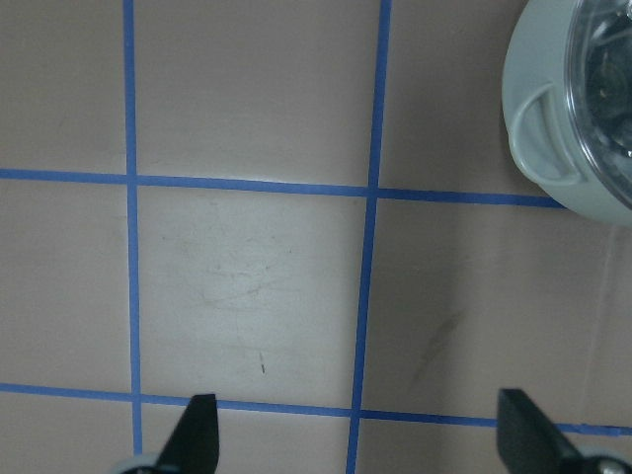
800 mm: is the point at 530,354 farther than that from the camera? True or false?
False
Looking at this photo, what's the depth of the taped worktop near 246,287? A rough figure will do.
Approximately 472 mm
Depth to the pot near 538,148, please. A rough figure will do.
Approximately 339 mm
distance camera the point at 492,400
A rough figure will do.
Approximately 483 mm
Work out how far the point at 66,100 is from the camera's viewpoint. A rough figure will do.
Approximately 444 mm
